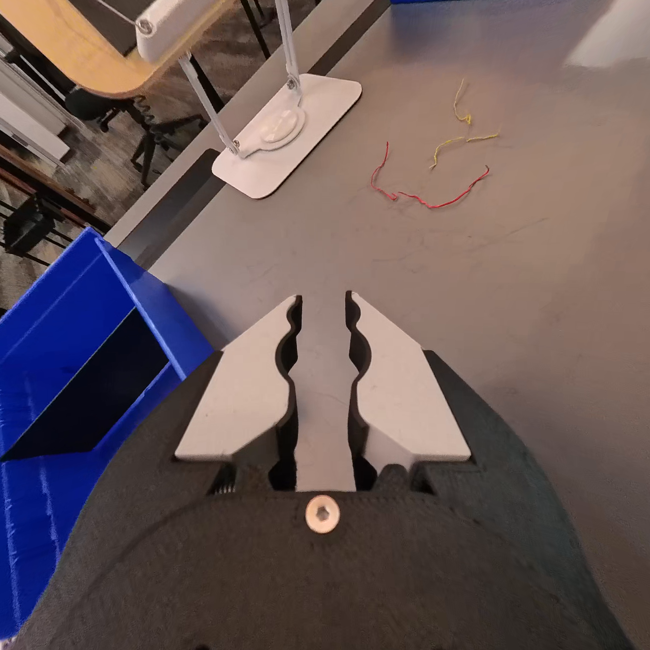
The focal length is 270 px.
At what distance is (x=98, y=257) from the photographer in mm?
329

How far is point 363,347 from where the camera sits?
0.323 ft

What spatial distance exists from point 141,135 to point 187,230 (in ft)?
9.387

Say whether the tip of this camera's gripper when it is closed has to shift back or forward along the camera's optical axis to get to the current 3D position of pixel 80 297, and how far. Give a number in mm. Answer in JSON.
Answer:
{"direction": "forward", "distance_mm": 187}

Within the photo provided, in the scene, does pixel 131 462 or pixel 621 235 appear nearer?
pixel 131 462

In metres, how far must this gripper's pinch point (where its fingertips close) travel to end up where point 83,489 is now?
0.334

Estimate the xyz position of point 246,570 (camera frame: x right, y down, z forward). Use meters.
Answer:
(-0.012, 0.038, 0.043)

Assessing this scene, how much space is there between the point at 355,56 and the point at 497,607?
1.964 ft

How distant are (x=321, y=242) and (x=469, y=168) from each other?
0.553 feet

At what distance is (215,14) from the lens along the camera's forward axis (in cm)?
26.7

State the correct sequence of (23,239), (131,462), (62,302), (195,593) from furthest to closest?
(23,239), (62,302), (131,462), (195,593)

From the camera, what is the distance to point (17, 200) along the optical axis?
302.3cm

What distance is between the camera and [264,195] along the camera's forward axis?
377mm

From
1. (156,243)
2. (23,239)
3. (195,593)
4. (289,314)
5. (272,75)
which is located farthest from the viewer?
(23,239)

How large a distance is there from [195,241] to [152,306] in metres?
0.186

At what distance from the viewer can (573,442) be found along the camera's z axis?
0.580 feet

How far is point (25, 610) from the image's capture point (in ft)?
0.634

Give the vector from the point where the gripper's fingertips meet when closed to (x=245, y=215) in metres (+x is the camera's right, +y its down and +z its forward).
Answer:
(-0.111, -0.138, 0.231)

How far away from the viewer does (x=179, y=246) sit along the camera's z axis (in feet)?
1.353

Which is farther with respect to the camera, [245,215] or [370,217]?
[245,215]

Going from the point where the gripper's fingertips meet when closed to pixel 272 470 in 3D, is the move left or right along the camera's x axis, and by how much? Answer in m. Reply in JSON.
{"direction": "left", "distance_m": 0.046}

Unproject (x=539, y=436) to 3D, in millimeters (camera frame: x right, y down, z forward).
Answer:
(145, 75, 184)

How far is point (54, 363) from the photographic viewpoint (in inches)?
14.09

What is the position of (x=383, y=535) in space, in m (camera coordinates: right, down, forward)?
(0.010, 0.036, 0.046)

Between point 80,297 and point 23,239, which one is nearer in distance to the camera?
point 80,297

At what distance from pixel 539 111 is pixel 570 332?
0.770 ft

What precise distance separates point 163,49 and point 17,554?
448 mm
